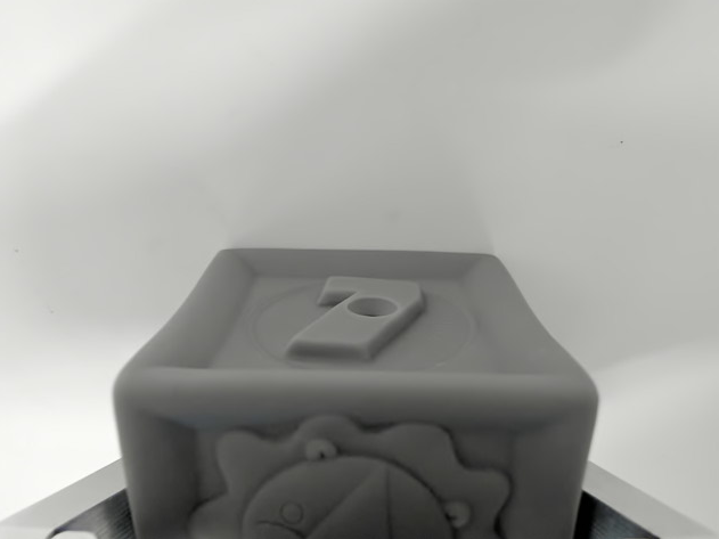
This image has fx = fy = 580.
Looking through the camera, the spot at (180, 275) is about 4.6 in away.
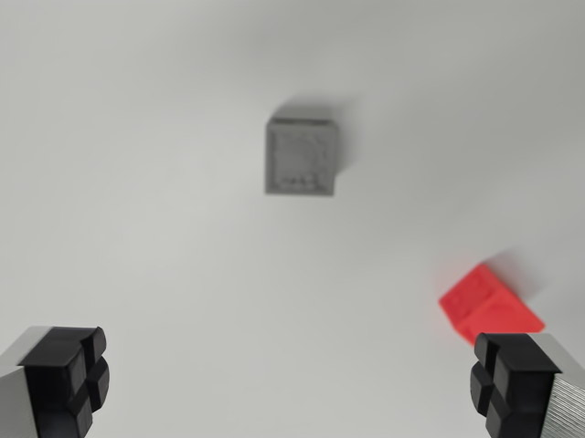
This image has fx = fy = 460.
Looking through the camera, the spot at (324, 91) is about 15.1 in away.
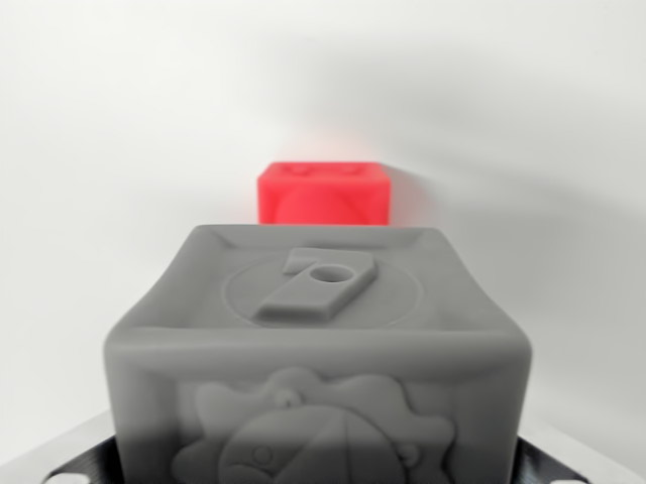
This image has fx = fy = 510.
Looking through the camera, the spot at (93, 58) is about 9.4 in away.
